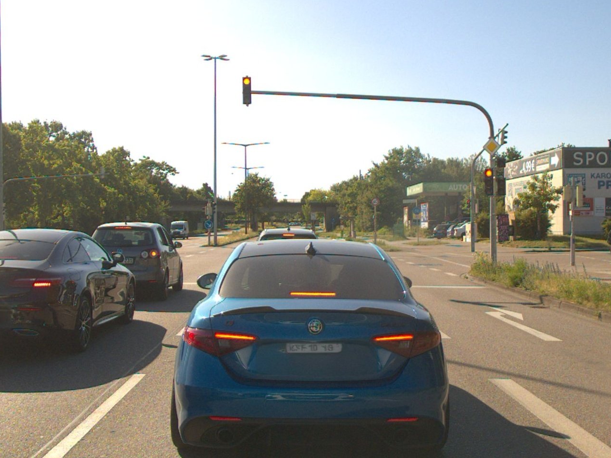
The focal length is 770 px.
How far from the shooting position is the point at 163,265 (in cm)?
1588

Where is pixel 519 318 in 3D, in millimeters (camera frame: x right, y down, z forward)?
(3828, 1524, 13777)

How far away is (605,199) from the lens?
55.5 metres

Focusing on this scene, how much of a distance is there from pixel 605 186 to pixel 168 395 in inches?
2117

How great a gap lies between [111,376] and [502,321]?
7.48 metres

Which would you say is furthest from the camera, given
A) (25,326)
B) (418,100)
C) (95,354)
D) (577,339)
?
(418,100)

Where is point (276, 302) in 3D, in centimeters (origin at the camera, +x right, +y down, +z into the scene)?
(-18, 44, 481)

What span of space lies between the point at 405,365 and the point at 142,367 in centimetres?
459

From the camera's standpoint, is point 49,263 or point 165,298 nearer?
point 49,263

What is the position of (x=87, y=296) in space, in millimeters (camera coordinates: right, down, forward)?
(-2751, 808, 9787)

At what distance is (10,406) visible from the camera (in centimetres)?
665

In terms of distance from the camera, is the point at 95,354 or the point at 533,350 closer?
the point at 95,354

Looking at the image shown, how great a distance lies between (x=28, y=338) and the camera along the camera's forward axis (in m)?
8.47

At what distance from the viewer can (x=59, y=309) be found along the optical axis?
28.3ft

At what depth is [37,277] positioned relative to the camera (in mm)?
8603

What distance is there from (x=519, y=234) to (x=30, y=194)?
43.7 m

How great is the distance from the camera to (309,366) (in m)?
4.60

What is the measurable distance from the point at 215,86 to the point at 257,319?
5842 centimetres

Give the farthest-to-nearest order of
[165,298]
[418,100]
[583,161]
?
[583,161], [418,100], [165,298]

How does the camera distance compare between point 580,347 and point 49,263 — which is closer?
point 49,263

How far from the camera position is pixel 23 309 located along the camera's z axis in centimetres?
849

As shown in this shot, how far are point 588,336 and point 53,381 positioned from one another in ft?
25.3

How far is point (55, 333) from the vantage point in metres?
8.70
